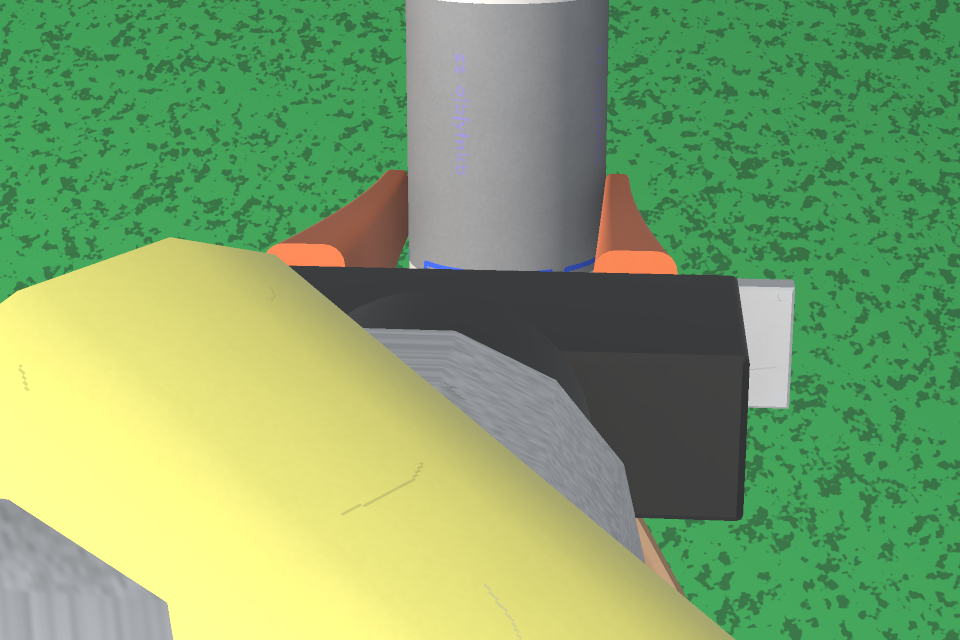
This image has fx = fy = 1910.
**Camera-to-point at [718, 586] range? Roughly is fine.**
about 57 in

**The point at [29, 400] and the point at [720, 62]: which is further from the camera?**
the point at [720, 62]

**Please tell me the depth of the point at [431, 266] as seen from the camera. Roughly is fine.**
about 17 in

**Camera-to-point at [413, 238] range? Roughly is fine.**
about 17 in

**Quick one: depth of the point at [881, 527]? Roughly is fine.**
about 58 in

